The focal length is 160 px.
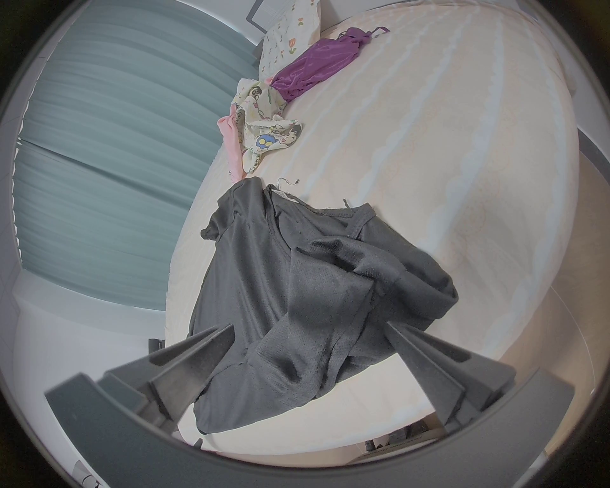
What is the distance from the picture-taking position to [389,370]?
3.55 inches

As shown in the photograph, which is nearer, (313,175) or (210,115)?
(313,175)

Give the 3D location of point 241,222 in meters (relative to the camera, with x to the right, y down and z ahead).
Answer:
(-0.115, -0.040, 0.292)

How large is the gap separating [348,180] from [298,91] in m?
0.363

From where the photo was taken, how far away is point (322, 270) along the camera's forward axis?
0.374ft

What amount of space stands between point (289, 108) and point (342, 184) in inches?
13.34

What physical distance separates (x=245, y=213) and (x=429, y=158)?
264 mm

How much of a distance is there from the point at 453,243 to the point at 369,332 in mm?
81

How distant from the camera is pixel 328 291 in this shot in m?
0.109

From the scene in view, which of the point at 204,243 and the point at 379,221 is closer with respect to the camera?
the point at 379,221

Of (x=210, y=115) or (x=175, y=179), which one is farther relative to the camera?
(x=175, y=179)

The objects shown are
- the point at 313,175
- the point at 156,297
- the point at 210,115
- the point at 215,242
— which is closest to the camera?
the point at 313,175

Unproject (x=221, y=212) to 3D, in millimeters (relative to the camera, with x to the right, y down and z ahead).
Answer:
(-203, -76, 373)

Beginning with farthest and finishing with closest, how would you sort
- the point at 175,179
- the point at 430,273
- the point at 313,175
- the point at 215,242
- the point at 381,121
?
the point at 175,179
the point at 215,242
the point at 313,175
the point at 381,121
the point at 430,273

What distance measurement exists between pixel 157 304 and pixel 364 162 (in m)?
2.803

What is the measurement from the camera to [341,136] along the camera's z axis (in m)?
0.188

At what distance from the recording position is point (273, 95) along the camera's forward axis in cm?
32.3

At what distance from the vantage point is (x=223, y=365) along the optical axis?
0.218 m

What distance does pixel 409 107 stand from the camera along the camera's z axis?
0.127m

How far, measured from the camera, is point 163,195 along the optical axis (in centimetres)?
121.4

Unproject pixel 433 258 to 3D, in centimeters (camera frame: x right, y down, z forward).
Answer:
(8.7, 0.9, 9.3)

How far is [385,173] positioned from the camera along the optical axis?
0.437 feet

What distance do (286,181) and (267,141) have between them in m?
0.121
